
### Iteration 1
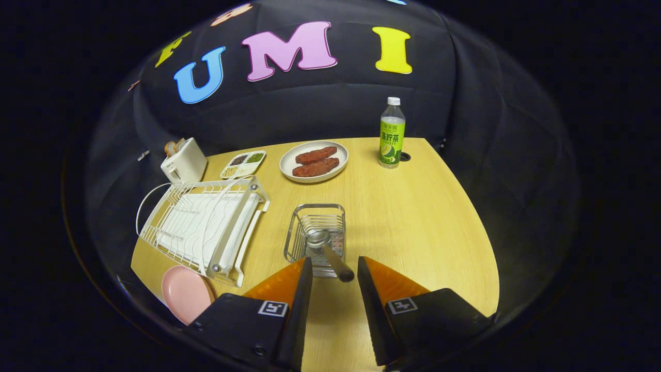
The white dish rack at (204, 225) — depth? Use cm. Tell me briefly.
Close to 32.9 centimetres.

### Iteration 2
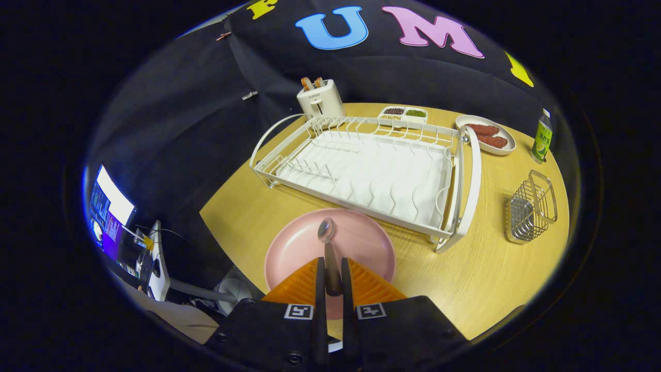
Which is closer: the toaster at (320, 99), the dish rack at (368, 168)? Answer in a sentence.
It looks like the dish rack is nearer.
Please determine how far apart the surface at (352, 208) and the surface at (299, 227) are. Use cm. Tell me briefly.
About 9.7 centimetres, straight-line.

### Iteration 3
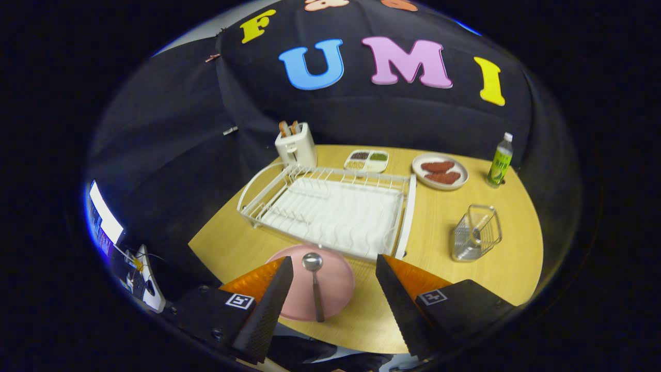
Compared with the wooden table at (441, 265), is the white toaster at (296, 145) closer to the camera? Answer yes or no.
No
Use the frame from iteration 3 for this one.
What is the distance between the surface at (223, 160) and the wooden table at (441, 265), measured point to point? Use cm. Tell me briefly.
Roughly 111.7 centimetres in a straight line.
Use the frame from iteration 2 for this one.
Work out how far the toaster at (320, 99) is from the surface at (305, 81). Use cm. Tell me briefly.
About 11.0 centimetres apart.
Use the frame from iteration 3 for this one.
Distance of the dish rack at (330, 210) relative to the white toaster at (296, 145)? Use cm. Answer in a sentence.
I'd say 26.6 centimetres.
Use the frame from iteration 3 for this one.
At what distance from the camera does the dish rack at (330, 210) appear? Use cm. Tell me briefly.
About 44.2 centimetres.
